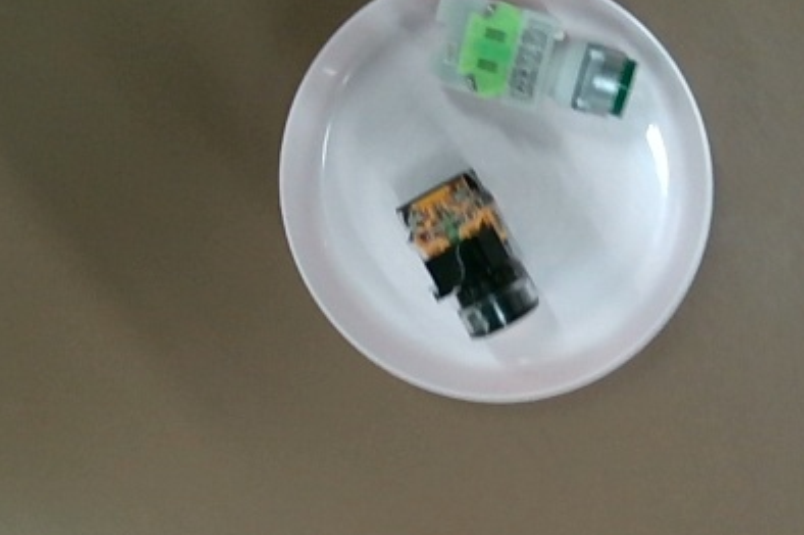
What distance is there between the orange switch at pixel (470, 254) and the plate at pixel (358, 192)?
Answer:
about 6.5 cm
What does the plate measure across?
Answer:
about 18.5 cm
From this vantage point, how far off is the plate?
Answer:
about 35.6 cm
